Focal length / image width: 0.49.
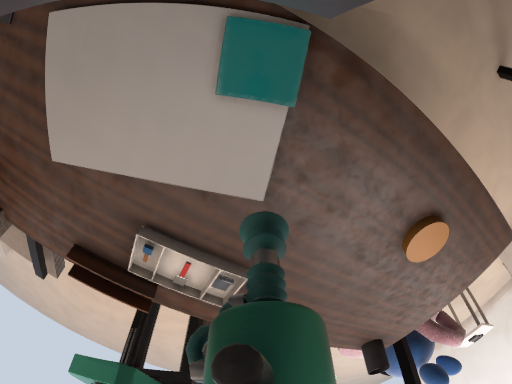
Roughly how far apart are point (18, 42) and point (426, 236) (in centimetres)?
92.1

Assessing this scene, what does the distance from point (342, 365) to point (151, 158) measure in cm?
378.4

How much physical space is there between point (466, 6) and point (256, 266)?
1656mm

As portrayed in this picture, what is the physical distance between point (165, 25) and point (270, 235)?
31.9 centimetres

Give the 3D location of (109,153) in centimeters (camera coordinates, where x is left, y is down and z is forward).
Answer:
(24.6, -6.5, 36.4)

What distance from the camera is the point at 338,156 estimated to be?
1.256 feet

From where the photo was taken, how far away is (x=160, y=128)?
345 mm

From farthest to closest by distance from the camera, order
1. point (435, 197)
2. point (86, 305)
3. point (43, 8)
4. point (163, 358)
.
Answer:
point (163, 358) → point (86, 305) → point (435, 197) → point (43, 8)

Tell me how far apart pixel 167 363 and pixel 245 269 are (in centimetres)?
344.1

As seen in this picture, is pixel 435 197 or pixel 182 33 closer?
pixel 182 33

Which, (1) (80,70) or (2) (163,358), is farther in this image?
(2) (163,358)

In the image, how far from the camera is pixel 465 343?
144.6 centimetres

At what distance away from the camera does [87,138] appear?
0.348 metres

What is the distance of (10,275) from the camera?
199.8cm

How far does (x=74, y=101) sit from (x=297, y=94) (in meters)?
0.355

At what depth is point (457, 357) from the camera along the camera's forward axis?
2273mm

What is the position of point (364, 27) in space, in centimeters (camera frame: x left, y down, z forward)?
(-48.9, -74.2, 87.5)

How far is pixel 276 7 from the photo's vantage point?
26.9 centimetres

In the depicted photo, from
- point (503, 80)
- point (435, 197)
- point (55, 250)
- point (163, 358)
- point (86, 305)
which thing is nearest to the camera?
point (435, 197)

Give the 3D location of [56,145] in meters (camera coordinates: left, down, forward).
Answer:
(0.370, -0.086, 0.351)

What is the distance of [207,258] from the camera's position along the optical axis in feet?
1.567

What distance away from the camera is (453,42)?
0.844 metres

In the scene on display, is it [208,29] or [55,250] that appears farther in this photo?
[55,250]
